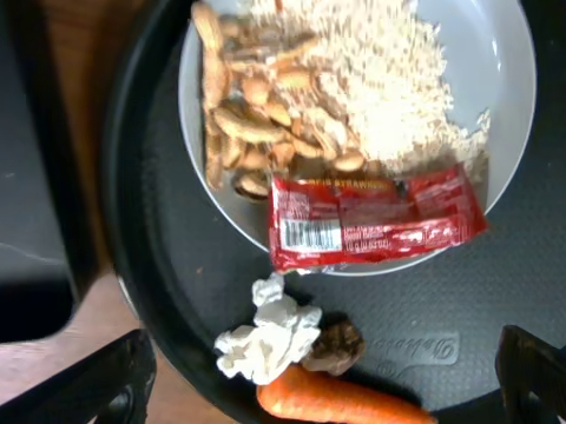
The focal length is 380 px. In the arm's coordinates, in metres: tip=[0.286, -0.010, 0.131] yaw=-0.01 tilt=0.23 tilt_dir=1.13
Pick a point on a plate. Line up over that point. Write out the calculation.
Plate: pixel (486, 39)
Where the gripper would land: (308, 233)
Offset right in the image ≈ 0.100 m
Offset up in the image ≈ 0.099 m
Image right, in the arm's axes = (cos(yaw), sin(yaw)) = (cos(-0.01), sin(-0.01)) = (1.000, -0.010)
Image up, in the arm's axes = (-sin(yaw), cos(yaw)) = (0.010, 1.000)
Move = offset right * image right + offset up * image up = 0.100 * (1.000, -0.010) + 0.099 * (0.010, 1.000) = (0.101, 0.098) m
Goal = tip + move = (0.286, -0.010) + (0.101, 0.098) = (0.387, 0.088) m
Length of the move = sqrt(0.101^2 + 0.098^2) = 0.141 m
Lined up already (within 0.02 m)? 0.141 >= 0.02, so no
